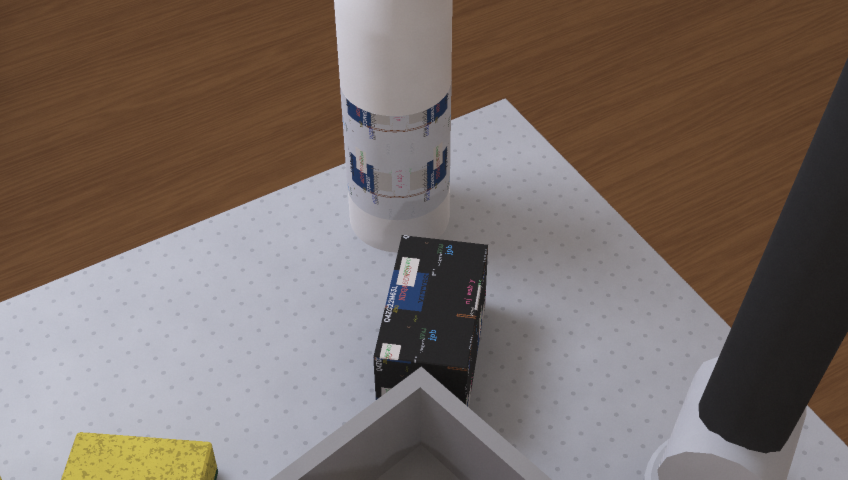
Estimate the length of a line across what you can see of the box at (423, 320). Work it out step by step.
Actual size ≈ 7.3 cm
Endpoints: (383, 314), (480, 329)
Apparent size = sqrt((480 - 383)^2 + (329 - 314)^2) = 98 px
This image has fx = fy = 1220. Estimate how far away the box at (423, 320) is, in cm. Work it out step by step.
Depth = focal length * actual size / apparent size = 1220 * 7.3 / 98 = 90.9 cm
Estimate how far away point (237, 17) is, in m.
2.332
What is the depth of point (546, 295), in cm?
101.3
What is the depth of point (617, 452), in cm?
90.8
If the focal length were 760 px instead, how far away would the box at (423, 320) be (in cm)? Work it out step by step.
Depth = focal length * actual size / apparent size = 760 * 7.3 / 98 = 56.6 cm
